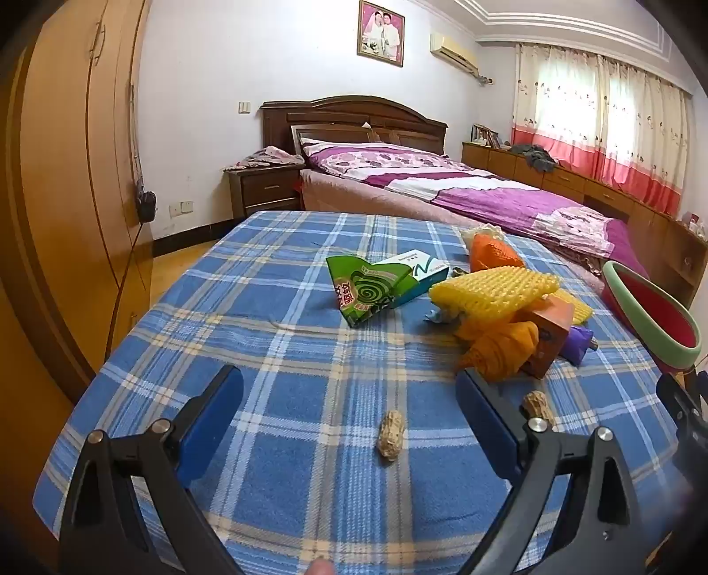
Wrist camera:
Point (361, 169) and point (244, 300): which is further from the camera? Point (361, 169)
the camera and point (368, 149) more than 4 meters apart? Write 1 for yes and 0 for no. 0
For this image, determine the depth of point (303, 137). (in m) 1.78 meters
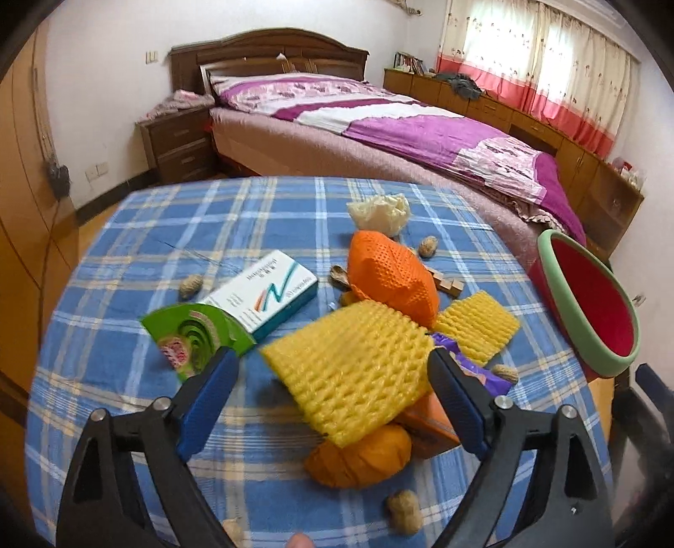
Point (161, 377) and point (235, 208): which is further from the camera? Point (235, 208)
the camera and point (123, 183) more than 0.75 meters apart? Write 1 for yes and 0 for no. 1
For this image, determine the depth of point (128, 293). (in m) 0.19 meters
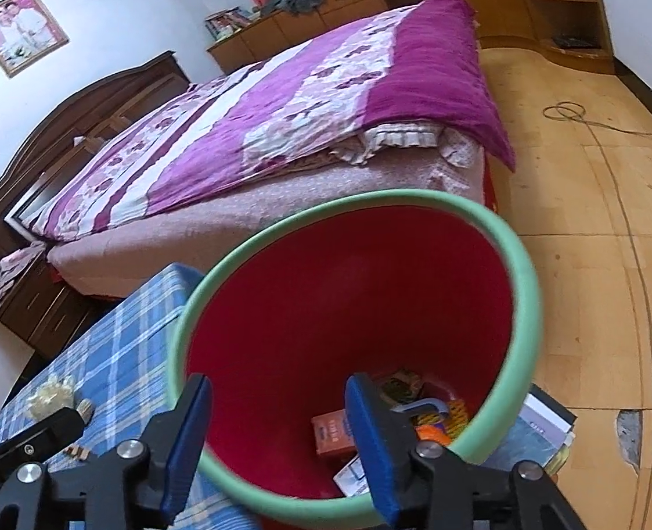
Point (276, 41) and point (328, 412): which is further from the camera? Point (276, 41)
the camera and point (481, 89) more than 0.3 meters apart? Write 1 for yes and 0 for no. 1
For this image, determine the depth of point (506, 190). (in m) 1.07 meters
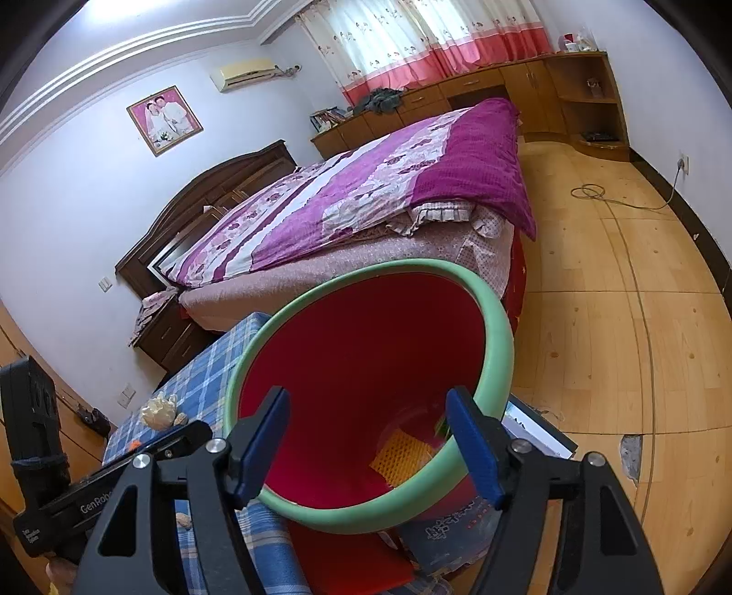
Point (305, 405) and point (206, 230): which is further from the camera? Point (206, 230)
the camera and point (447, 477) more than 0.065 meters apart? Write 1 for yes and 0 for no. 1
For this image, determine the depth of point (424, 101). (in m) 2.11 meters
